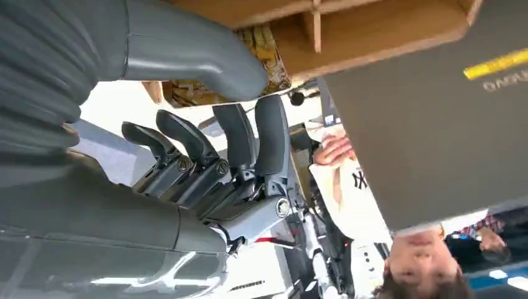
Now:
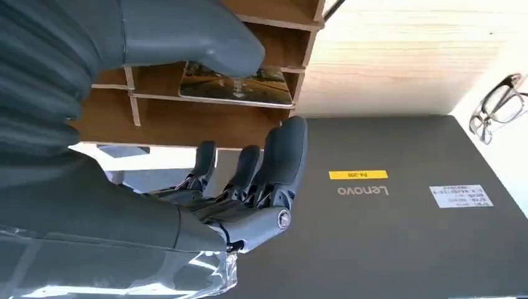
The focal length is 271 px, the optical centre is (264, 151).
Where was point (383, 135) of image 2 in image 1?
[514, 12]
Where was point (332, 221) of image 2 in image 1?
[492, 119]
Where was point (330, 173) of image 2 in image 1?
[466, 71]
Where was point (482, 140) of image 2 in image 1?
out of view
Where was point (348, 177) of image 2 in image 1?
[488, 71]
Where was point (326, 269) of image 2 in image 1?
[509, 166]
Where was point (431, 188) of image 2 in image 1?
out of view
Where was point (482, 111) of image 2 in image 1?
out of view
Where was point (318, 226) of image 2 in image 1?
[477, 128]
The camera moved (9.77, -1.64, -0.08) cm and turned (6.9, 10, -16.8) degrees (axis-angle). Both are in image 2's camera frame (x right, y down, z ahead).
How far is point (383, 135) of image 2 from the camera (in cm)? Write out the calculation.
Same point in image 1: (514, 12)
Lens distortion: small
Without the rotation = (514, 12) rotated by (-6.9, -10, 16.8) degrees = (451, 124)
Disparity in x = 451 - 383 = 68 px
Pixels from centre = 451 - 264 = 187 px
Depth = (focal length · move right - pixels from centre · move ahead) / disparity = (271 · 9.77 - 187 · (-0.08)) / 68 = (2647.67 - (-14.96)) / 68 = 2662.63 / 68 = 39.2 cm
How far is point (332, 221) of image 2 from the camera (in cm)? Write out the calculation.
Same point in image 1: (492, 119)
Lens distortion: small
Without the rotation = (492, 119) rotated by (-6.9, -10, 16.8) degrees = (418, 207)
Disparity in x = 418 - 332 = 86 px
Pixels from centre = 418 - 264 = 154 px
Depth = (focal length · move right - pixels from centre · move ahead) / disparity = (271 · 9.77 - 154 · (-0.08)) / 86 = (2647.67 - (-12.32)) / 86 = 2659.99 / 86 = 30.9 cm
